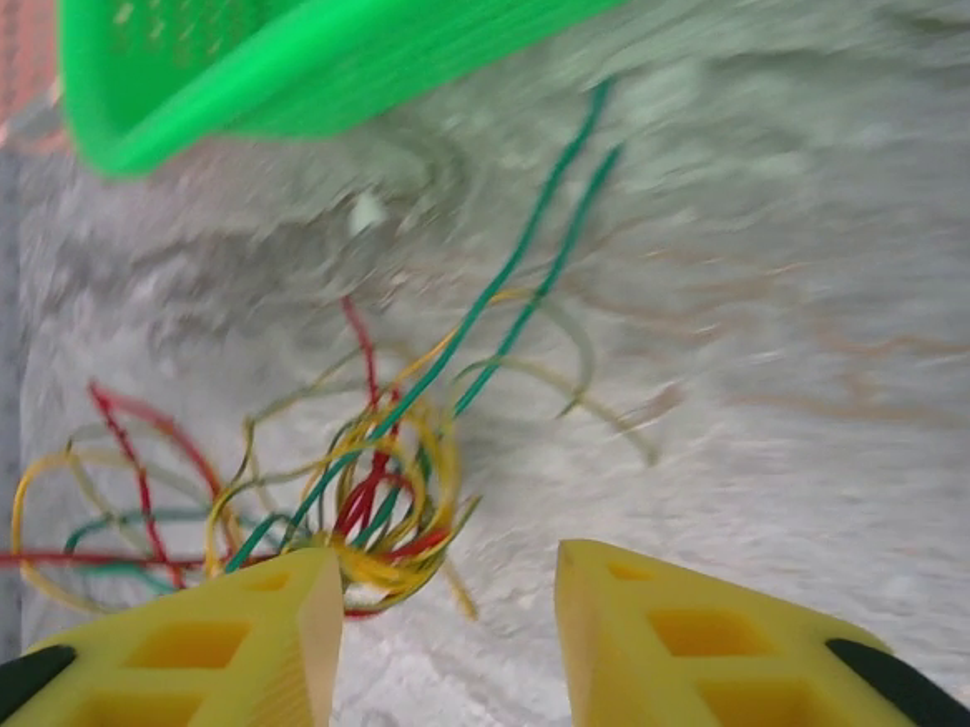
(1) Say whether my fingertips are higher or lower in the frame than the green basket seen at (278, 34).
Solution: lower
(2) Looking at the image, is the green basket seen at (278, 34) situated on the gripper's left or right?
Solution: left
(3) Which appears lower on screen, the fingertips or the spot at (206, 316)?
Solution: the fingertips
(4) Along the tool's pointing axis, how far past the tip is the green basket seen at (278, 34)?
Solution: 9.5 centimeters
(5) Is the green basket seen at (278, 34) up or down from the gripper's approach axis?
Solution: up
